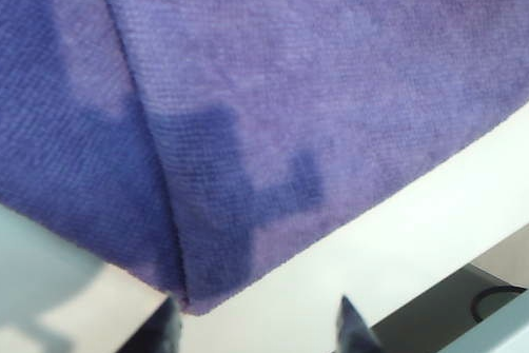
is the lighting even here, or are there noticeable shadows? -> it's not even, there are clear shadows falling across the scene.
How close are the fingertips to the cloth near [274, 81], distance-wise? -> Approximately 3.2 inches
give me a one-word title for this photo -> towel
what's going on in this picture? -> a folded purple cloth lies on a white surface with a shadow cast over it, and two dark gripper tips poke in at the bottom edge.
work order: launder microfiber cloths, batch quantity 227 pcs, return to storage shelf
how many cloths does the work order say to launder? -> the work order says 227 pcs.
